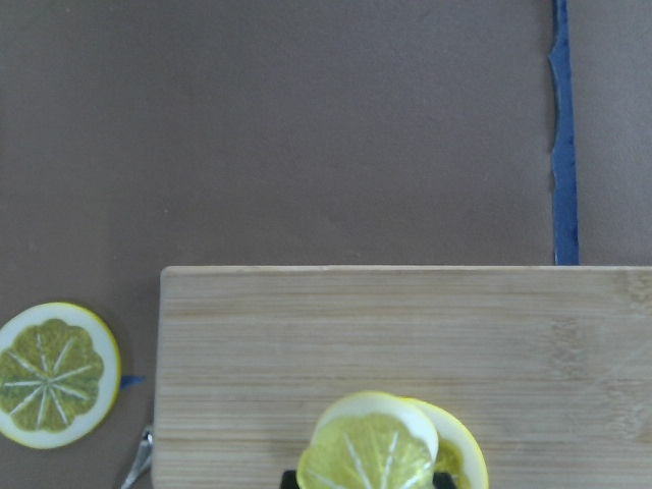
Prompt: Tell me how far into the scene the surface at 482,436 sits, measured from the camera.
a: 17.6 centimeters
b: 35.5 centimeters
Response: a: 17.6 centimeters

Prompt: Between the surface at 440,110 and the surface at 196,469, which is at greater depth?
a: the surface at 440,110
b: the surface at 196,469
Response: a: the surface at 440,110

Prompt: What distance is the surface at 416,358 from the camera at?
a: 17.9 centimeters
b: 6.4 centimeters
c: 10.7 centimeters
Response: a: 17.9 centimeters

Prompt: For this image, determine the depth of the surface at 394,372.
a: 5.6 centimeters
b: 10.0 centimeters
c: 17.9 centimeters
Response: c: 17.9 centimeters

Prompt: From this vantage point, how far off is the surface at 515,348?
a: 8.3 centimeters
b: 17.8 centimeters
Response: b: 17.8 centimeters

Prompt: In this picture, how far from the camera is the surface at 563,420?
a: 8.0 centimeters
b: 17.6 centimeters
Response: b: 17.6 centimeters

Prompt: Estimate the real-world distance between the surface at 394,372 and the surface at 482,436.
a: 7.8 centimeters
b: 2.0 centimeters
c: 1.0 centimeters
d: 4.0 centimeters
Response: d: 4.0 centimeters

